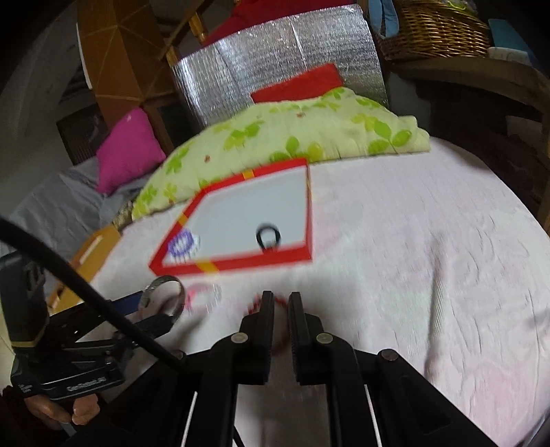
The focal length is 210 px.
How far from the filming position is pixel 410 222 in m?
0.245

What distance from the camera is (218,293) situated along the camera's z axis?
0.255 meters

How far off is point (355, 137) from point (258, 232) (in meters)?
0.304

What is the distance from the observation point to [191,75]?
784mm

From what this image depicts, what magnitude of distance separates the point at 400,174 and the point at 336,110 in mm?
229

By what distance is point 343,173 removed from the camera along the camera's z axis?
0.390 m

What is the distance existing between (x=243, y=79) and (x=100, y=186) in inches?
33.25

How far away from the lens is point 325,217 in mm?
302

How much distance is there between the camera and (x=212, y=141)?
516 mm

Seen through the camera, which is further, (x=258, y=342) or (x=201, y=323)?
(x=201, y=323)

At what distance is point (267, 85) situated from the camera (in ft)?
2.636

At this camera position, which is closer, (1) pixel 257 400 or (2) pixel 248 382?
(2) pixel 248 382

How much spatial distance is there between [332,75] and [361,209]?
790 mm

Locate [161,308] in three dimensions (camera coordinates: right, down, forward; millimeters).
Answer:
(-172, 97, 266)

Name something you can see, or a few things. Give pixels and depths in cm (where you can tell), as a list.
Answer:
- green floral pillow [292, 137]: 42.0 cm
- red beads [254, 304]
- magenta cushion [127, 151]: 70.2 cm
- wicker basket [437, 31]

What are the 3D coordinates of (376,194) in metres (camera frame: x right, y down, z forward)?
(0.159, -0.077, 0.310)

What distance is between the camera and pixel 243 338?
0.079 meters

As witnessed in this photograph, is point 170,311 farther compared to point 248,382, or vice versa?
point 170,311
